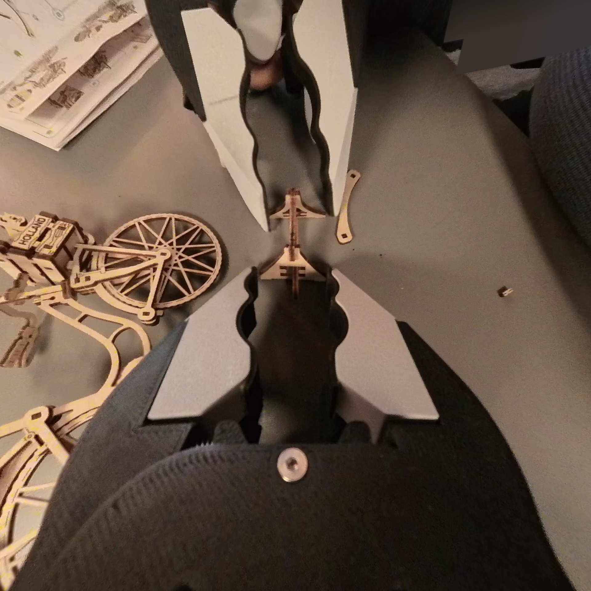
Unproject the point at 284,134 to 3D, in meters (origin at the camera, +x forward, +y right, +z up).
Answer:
(0.188, -0.008, 0.122)

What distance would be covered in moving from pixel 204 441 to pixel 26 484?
0.09 meters

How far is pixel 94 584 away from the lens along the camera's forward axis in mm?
37

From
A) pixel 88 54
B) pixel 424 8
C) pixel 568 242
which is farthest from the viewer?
pixel 424 8

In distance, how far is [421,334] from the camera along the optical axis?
14.2 centimetres

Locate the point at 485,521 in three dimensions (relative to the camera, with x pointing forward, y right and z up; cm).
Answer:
(4.3, 3.3, -3.9)

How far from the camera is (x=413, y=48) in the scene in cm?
21.3

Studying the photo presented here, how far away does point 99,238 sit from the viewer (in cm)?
16.4

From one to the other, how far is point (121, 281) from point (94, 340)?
39 mm

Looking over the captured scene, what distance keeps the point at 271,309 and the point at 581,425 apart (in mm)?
172

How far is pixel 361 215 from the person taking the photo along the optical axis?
0.17m

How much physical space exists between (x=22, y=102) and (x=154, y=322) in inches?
7.45

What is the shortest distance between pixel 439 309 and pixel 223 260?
13.6 centimetres

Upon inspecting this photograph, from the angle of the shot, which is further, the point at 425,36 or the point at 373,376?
the point at 425,36

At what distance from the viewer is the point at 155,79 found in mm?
206

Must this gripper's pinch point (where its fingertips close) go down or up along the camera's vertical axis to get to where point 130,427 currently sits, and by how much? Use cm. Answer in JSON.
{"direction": "down", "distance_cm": 4.7}

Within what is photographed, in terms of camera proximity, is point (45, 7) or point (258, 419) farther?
point (45, 7)

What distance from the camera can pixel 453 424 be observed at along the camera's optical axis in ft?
0.20

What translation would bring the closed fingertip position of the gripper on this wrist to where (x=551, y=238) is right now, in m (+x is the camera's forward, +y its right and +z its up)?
(0.007, 0.164, 0.022)

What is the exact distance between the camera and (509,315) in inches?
5.70

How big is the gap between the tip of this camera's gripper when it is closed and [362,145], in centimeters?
11.2

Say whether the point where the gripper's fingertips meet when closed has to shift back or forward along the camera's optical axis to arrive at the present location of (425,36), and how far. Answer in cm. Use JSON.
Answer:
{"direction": "forward", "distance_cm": 6.5}

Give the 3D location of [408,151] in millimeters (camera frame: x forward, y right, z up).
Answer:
(181, 83, 105)

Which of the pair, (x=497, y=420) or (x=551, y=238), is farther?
(x=551, y=238)

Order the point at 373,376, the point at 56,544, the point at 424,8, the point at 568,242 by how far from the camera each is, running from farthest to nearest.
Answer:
the point at 424,8
the point at 568,242
the point at 373,376
the point at 56,544

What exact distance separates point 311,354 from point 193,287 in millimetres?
82

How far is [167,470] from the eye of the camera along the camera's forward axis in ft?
0.16
